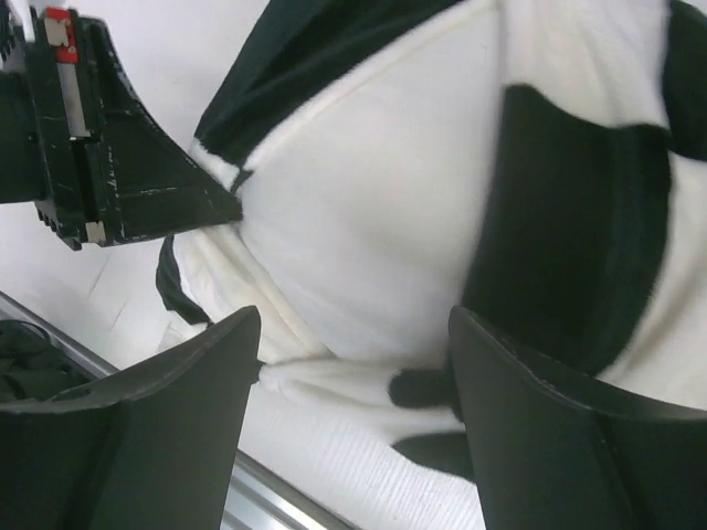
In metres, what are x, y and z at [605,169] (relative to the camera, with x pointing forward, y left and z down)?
(0.192, -0.113, -0.046)

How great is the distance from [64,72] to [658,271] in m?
0.26

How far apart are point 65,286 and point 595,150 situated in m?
0.48

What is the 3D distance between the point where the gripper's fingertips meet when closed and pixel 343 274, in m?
0.08

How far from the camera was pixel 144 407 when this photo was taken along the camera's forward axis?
0.240 feet

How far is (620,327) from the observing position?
189mm

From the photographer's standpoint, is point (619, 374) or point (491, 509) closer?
point (491, 509)

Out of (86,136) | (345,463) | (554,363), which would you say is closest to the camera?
(554,363)

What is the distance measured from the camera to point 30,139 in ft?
0.58

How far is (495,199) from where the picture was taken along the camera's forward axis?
199 millimetres

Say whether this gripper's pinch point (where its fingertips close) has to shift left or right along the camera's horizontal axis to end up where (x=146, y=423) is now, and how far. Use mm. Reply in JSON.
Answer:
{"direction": "left", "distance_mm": 35}

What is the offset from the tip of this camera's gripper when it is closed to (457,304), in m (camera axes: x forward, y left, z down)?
(0.059, -0.051, -0.002)

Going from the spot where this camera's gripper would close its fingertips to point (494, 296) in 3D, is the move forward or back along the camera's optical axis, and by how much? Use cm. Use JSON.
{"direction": "forward", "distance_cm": 5.2}

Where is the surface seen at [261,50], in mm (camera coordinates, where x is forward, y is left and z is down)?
(236, 52, -122)

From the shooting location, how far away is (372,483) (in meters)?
0.37

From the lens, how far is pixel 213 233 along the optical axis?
25.5cm

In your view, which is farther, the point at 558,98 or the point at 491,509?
the point at 558,98

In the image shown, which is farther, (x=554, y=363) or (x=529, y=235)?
(x=529, y=235)

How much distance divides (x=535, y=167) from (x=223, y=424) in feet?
0.55

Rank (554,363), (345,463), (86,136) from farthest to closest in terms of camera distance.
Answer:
1. (345,463)
2. (86,136)
3. (554,363)

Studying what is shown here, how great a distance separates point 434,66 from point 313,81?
61 millimetres

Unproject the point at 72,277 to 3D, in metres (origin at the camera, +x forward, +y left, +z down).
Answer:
(0.439, 0.290, 0.007)

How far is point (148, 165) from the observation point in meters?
0.21

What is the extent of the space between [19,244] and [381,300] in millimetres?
439

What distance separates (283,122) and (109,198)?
9.2 cm

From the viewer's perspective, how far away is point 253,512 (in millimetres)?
383

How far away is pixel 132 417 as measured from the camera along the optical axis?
0.07 meters
